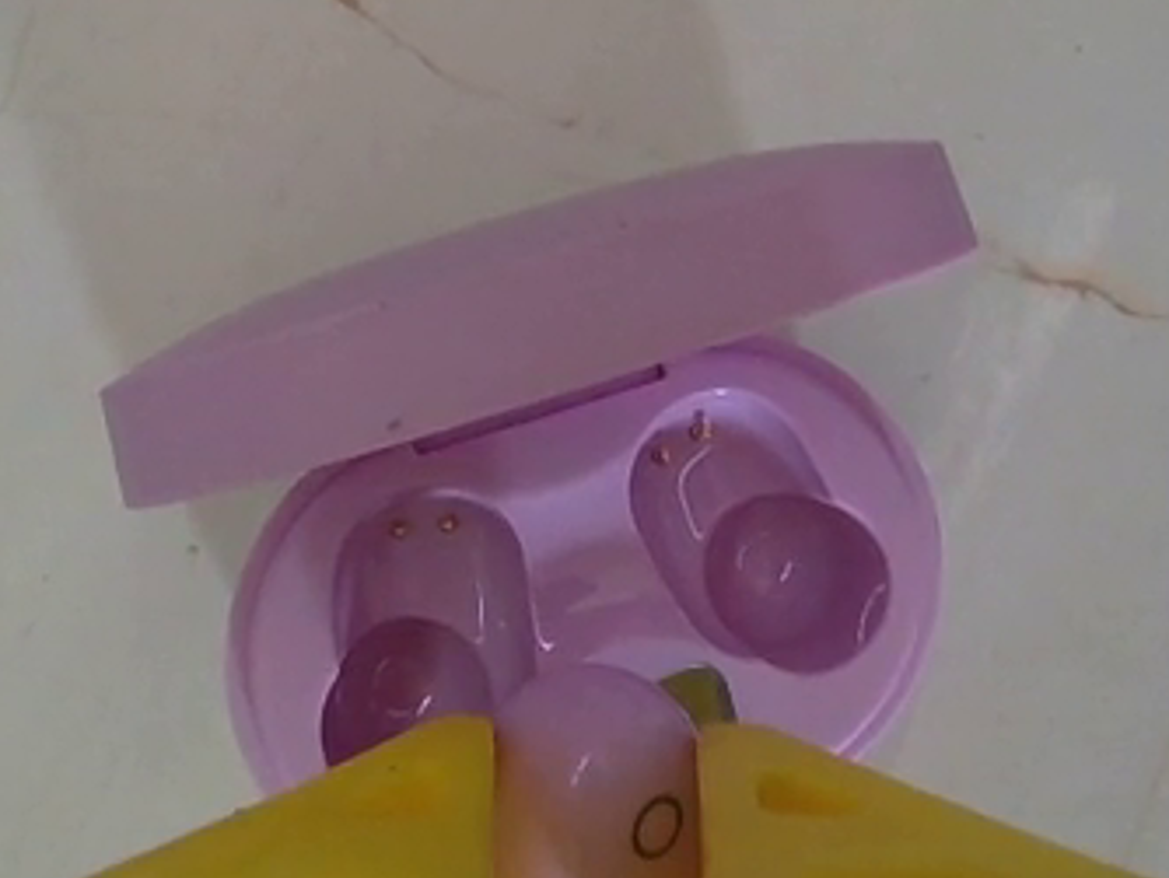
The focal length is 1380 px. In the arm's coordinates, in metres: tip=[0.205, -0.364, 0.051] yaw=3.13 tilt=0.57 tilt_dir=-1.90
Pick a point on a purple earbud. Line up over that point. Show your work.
Purple earbud: pixel (610, 855)
Spot straight below the gripper: (602, 800)
Offset right in the image ≈ -0.001 m
Offset up in the image ≈ -0.002 m
Image right, in the arm's axes = (cos(yaw), sin(yaw)) = (cos(3.13), sin(3.13)) = (-1.000, 0.012)
Image up, in the arm's axes = (-sin(yaw), cos(yaw)) = (-0.012, -1.000)
Move = offset right × image right + offset up × image up = -0.001 × (-1.000, 0.012) + (-0.002) × (-0.012, -1.000) = (0.001, 0.002) m
Target = tip + move = (0.205, -0.364) + (0.001, 0.002) = (0.206, -0.362) m
Length of the move = √(0.001² + 0.002²) = 0.002 m
Lined up before moving (within 0.02 m)? 0.002 < 0.02, so yes
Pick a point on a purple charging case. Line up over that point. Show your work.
Purple charging case: pixel (859, 505)
Spot straight below the gripper: (602, 800)
Offset right in the image ≈ 0.026 m
Offset up in the image ≈ 0.018 m
Image right, in the arm's axes = (cos(yaw), sin(yaw)) = (cos(3.13), sin(3.13)) = (-1.000, 0.012)
Image up, in the arm's axes = (-sin(yaw), cos(yaw)) = (-0.012, -1.000)
Move = offset right × image right + offset up × image up = 0.026 × (-1.000, 0.012) + 0.018 × (-0.012, -1.000) = (-0.026, -0.018) m
Target = tip + move = (0.205, -0.364) + (-0.026, -0.018) = (0.179, -0.382) m
Length of the move = √((-0.026)² + (-0.018)²) = 0.032 m
Lined up before moving (within 0.02 m)? 0.032 ≥ 0.02, so no
